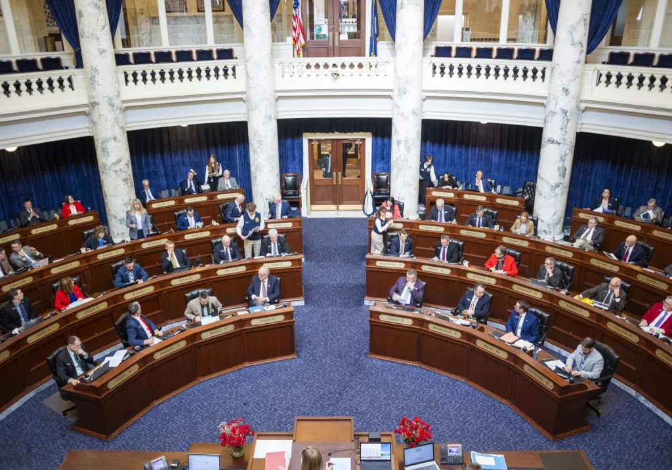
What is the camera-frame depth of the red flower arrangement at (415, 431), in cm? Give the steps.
Edges: (394, 431), (432, 431)
True span parallel to the image plane ≈ 35.7 cm
Span in the image = 432 - 394 = 38 px
Focal length ≈ 560 px
Depth = focal length * true span / span in the image = 560 * 35.7 / 38 = 526.1 cm
